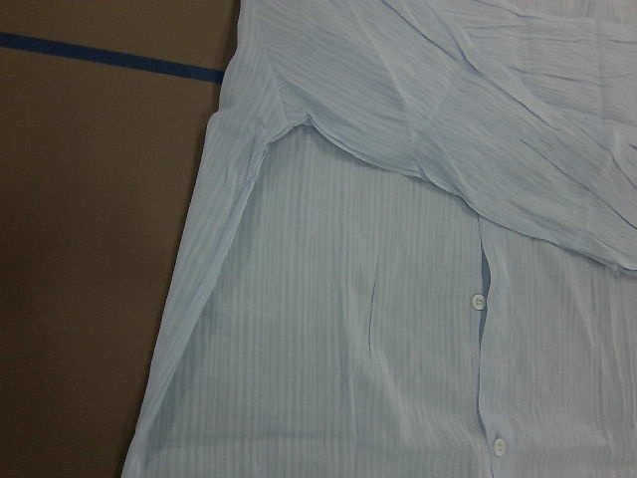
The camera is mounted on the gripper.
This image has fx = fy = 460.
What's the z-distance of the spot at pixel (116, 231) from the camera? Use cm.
It's about 29.6 centimetres away.
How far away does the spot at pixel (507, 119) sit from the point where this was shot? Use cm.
That's 40.3 centimetres.
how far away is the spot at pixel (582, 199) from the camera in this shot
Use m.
The spot at pixel (582, 199) sits about 0.418 metres away.
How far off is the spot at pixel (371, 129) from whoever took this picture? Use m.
It's roughly 0.359 metres from the lens.
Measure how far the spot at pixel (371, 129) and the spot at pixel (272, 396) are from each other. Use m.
It comes to 0.209 metres.
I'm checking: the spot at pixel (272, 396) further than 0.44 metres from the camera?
no
